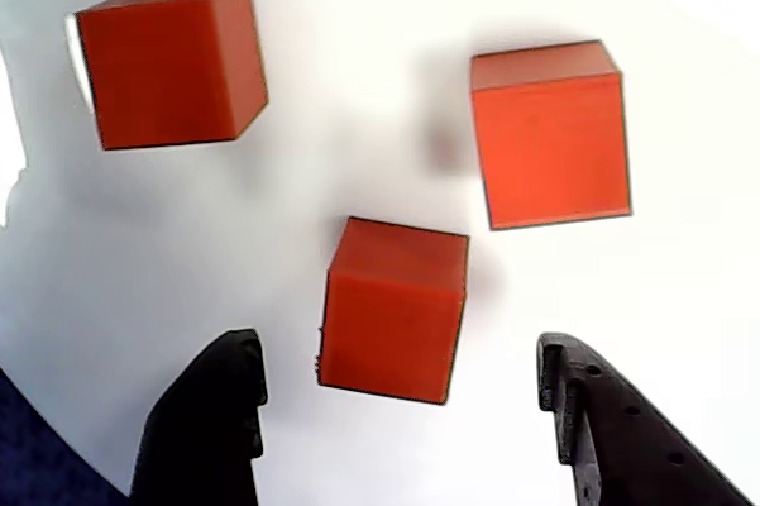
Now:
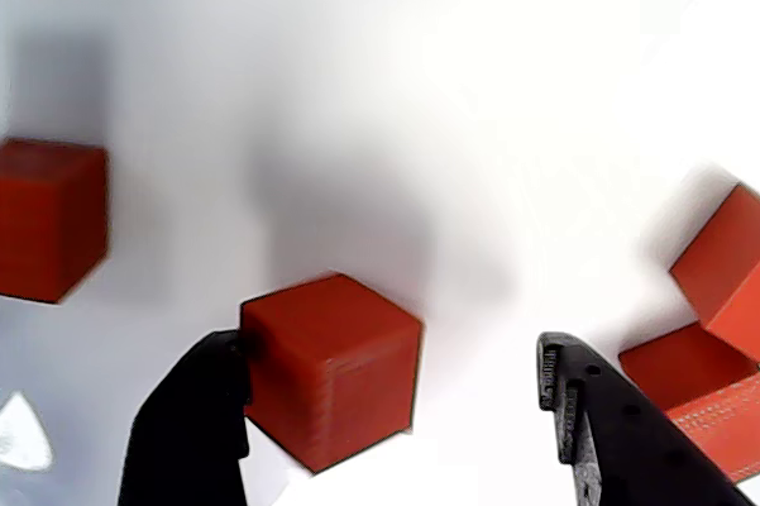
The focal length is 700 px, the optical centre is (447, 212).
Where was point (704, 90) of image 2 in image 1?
out of view
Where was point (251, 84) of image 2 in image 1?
out of view
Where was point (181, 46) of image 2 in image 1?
out of view
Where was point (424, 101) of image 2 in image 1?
out of view
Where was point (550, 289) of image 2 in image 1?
[751, 61]
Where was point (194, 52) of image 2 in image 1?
out of view
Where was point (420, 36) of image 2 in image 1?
out of view
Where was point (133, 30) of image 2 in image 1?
out of view
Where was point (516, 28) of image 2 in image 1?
out of view
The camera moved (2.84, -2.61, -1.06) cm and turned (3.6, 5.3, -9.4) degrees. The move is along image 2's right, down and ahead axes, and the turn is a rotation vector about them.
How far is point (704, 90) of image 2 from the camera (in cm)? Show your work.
Same point in image 1: out of view, so can't triangulate
Estimated depth ≈ 12.1 cm
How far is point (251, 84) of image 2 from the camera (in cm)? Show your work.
Same point in image 1: out of view, so can't triangulate
Estimated depth ≈ 11.8 cm
